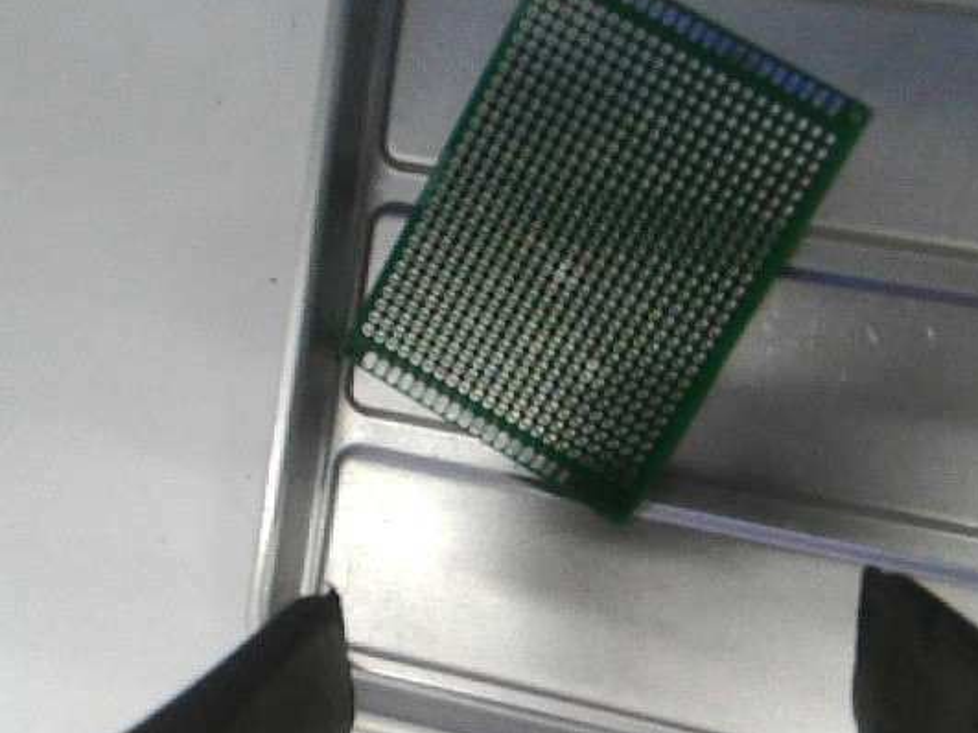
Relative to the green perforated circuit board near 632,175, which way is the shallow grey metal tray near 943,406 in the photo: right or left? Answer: Right
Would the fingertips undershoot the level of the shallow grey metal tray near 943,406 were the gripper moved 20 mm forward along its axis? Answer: Yes
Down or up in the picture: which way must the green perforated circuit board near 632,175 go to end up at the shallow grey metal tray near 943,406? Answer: Down
